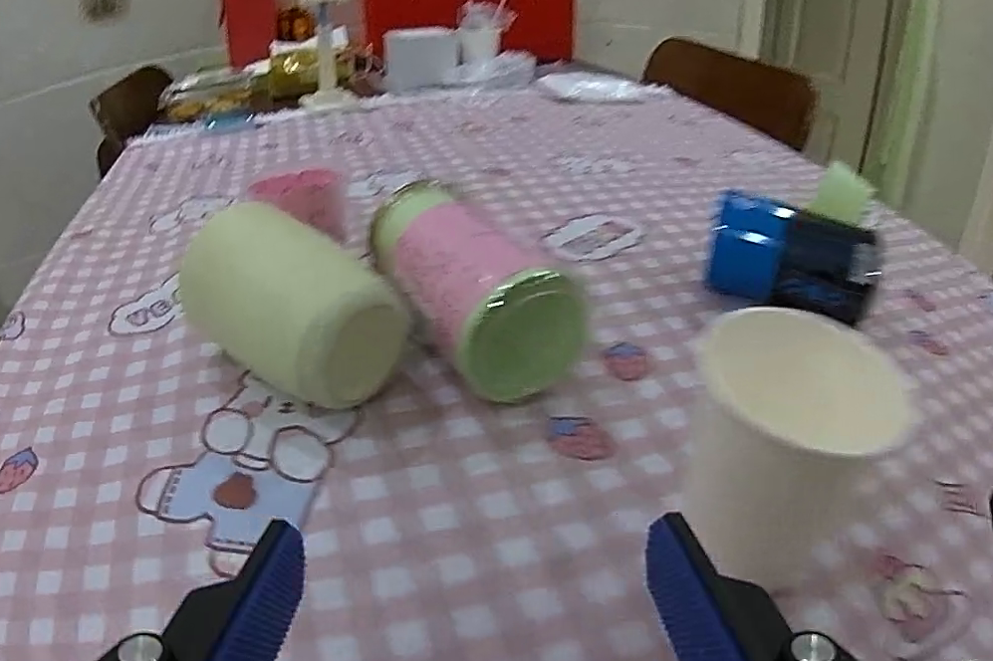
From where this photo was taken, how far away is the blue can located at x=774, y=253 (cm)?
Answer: 33.1 cm
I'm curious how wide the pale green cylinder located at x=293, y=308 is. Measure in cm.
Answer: 6.8 cm
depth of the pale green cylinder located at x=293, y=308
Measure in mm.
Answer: 250 mm
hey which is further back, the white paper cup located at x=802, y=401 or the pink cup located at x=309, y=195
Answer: the pink cup
